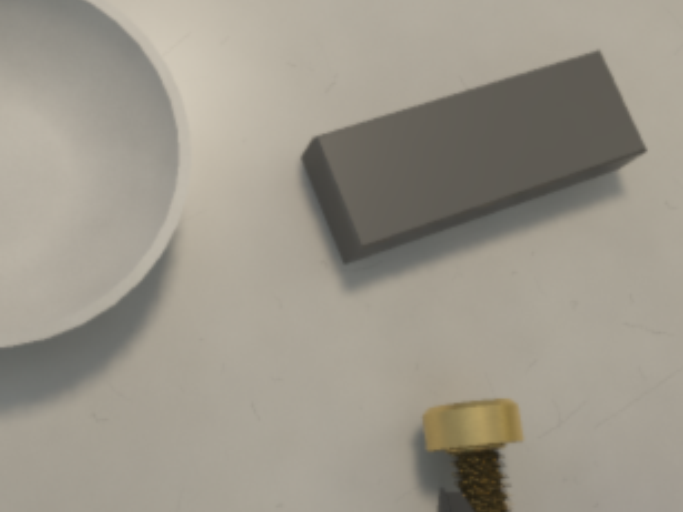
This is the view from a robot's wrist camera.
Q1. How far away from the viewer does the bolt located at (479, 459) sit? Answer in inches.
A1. Approx. 9.6 inches.

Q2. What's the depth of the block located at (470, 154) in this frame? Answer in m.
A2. Approx. 0.267 meters.

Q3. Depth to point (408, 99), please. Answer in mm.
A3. Approx. 286 millimeters.

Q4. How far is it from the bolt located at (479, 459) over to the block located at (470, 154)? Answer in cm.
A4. Approx. 8.2 centimeters.

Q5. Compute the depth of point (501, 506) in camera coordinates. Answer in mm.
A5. Approx. 242 millimeters.

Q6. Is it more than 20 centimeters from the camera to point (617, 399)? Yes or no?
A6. Yes.

